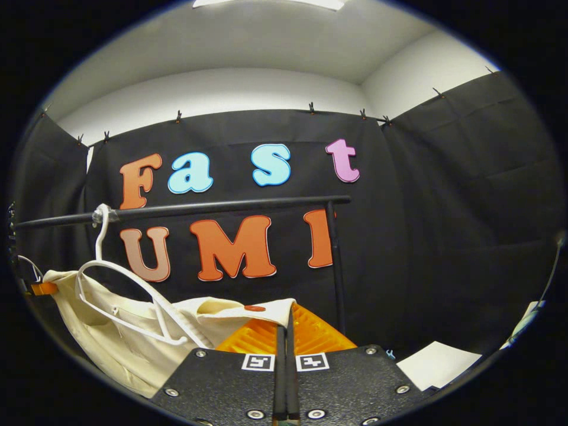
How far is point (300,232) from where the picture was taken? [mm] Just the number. 912
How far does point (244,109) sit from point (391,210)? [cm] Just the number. 117.2
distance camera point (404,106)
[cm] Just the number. 132.6
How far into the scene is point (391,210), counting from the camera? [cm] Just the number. 101.4
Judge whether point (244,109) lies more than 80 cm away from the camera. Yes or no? Yes.
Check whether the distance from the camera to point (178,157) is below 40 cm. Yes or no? No.
